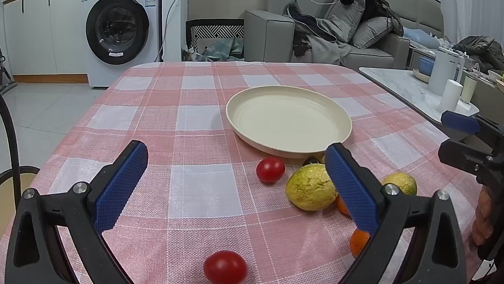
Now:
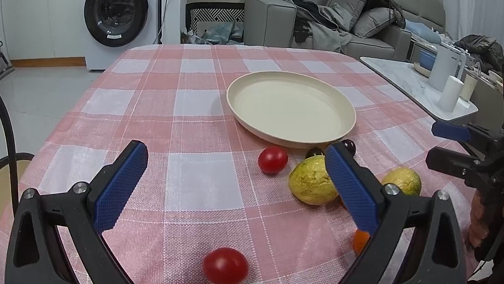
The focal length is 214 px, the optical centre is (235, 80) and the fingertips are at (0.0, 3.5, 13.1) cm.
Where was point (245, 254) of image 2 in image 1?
[244, 258]
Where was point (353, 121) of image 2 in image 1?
[350, 130]
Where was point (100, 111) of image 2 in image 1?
[105, 126]
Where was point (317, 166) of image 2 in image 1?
[311, 173]
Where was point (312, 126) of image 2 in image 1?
[308, 137]
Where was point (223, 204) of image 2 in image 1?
[223, 211]
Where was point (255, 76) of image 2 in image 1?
[254, 91]
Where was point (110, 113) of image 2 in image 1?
[115, 129]
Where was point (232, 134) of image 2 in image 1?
[231, 147]
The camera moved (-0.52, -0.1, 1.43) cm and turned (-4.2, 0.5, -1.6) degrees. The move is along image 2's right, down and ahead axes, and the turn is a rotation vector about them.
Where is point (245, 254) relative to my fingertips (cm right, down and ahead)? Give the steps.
Match in image 1: (244, 258)
Lens distortion: too large to triangulate
Estimated depth ≈ 12.7 cm
Right of the camera ≈ 0.8 cm
Down from the camera ≈ 13.8 cm
From the fingertips = (right, down, depth) - fingertips = (0.8, 13.8, 12.7) - (0.0, 3.5, 13.1) = (0.8, 10.3, -0.4) cm
Between the fingers? no
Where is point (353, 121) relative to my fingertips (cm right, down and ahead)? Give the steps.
Match in image 1: (350, 130)
Lens distortion: too large to triangulate
Estimated depth ≈ 26.1 cm
Right of the camera ≈ 16.5 cm
Down from the camera ≈ 5.6 cm
From the fingertips = (right, down, depth) - fingertips = (16.5, 5.6, 26.1) - (0.0, 3.5, 13.1) = (16.5, 2.1, 13.0) cm
Between the fingers? no
